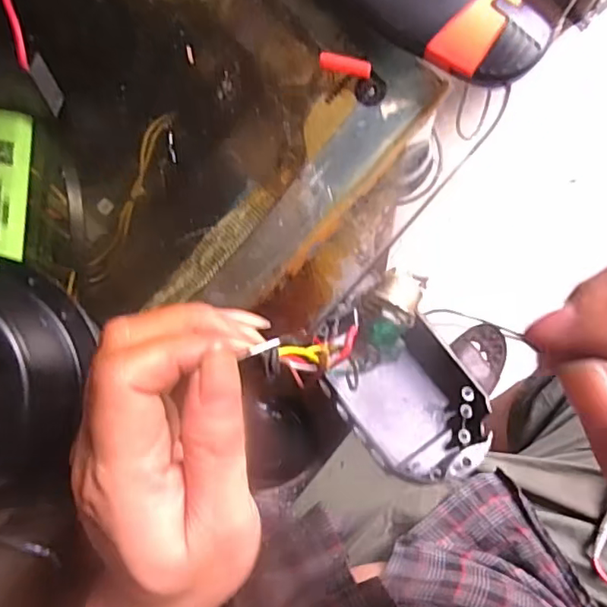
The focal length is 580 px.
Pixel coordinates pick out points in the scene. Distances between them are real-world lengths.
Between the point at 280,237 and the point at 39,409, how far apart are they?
13.2 cm

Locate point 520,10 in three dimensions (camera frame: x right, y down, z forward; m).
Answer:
(0.095, -0.123, 0.261)

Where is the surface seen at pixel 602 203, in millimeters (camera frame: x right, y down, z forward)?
(554, -176, 1048)

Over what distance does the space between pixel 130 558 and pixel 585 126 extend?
1.150 meters

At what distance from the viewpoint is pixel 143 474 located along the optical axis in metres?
0.200

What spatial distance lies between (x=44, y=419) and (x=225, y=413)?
0.076 metres

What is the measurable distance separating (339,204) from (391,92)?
58 mm

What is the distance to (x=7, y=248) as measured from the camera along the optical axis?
0.961 ft

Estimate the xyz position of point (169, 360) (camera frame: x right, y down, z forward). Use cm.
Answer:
(-4.5, 2.1, 20.3)

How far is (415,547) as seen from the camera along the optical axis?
434 mm

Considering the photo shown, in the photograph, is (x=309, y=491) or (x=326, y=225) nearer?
(x=326, y=225)

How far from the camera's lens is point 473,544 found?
17.77 inches

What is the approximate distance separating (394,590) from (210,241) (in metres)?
0.262

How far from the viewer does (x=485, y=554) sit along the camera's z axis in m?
0.443

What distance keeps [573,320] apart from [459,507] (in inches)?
14.54

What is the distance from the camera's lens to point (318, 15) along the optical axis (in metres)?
0.295

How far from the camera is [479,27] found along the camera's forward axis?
0.262 metres

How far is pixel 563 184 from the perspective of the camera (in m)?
1.073

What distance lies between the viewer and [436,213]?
95.7 cm
